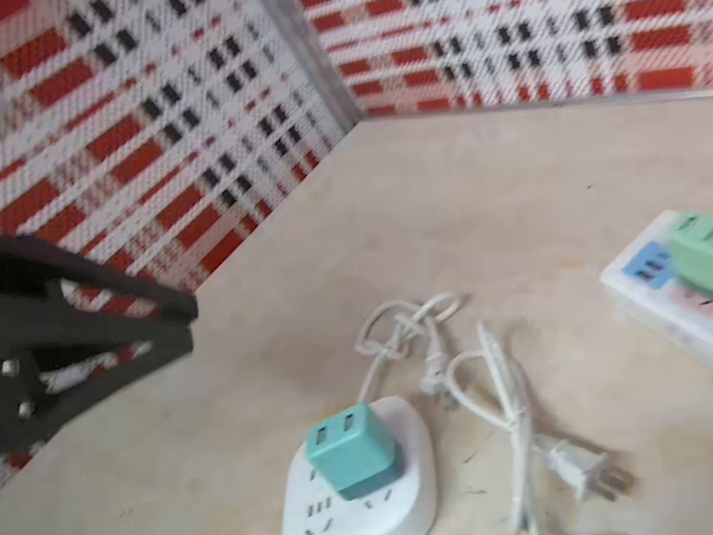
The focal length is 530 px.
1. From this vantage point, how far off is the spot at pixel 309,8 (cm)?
84.1
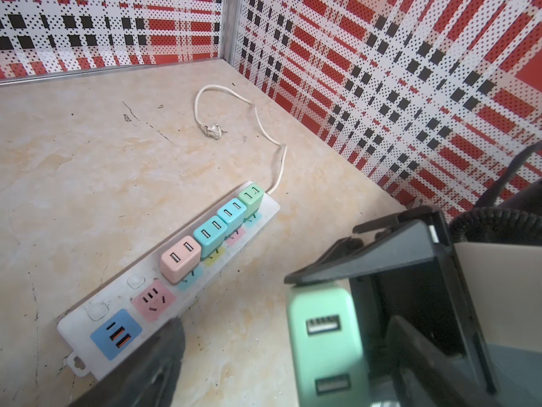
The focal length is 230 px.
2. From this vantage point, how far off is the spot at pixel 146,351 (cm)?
7.8
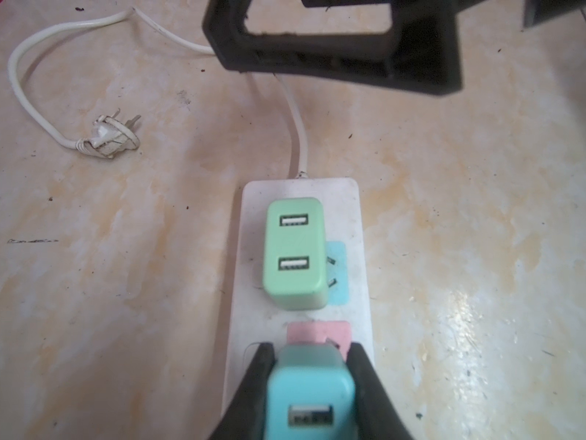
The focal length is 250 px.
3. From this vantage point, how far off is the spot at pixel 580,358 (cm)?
13.5
